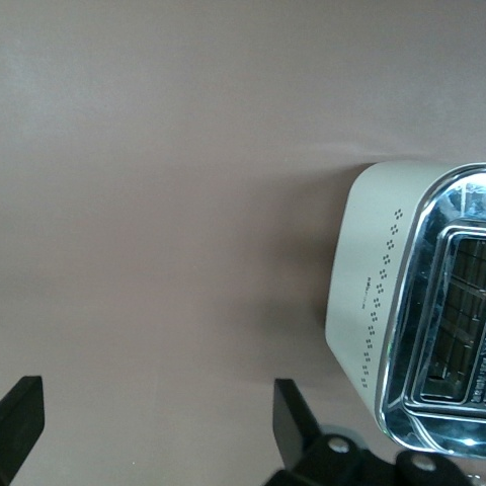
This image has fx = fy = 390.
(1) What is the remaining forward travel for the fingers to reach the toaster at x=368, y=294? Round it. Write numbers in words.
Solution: Eight inches
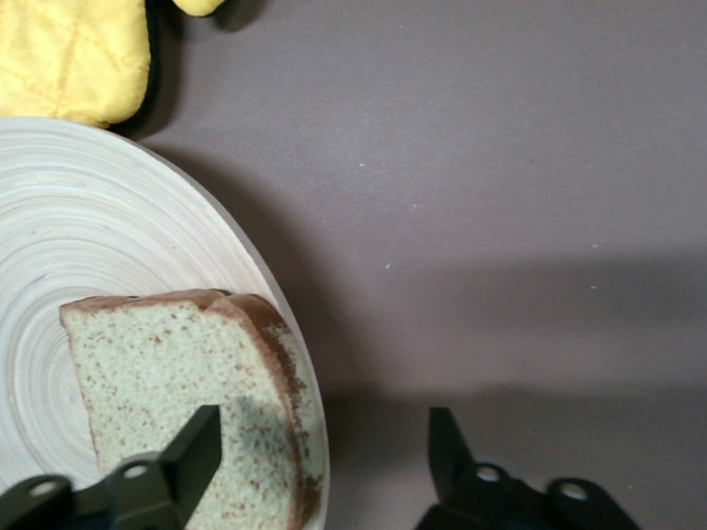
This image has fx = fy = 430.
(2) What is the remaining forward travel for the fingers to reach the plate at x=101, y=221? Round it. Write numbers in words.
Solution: Two inches
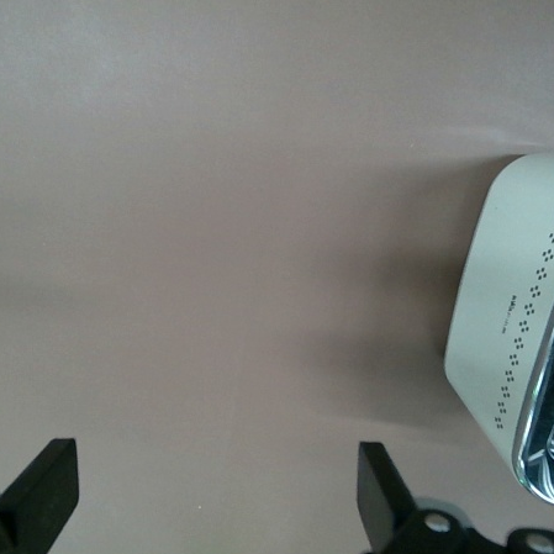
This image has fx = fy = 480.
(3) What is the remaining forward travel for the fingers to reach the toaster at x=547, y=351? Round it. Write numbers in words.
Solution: Six inches
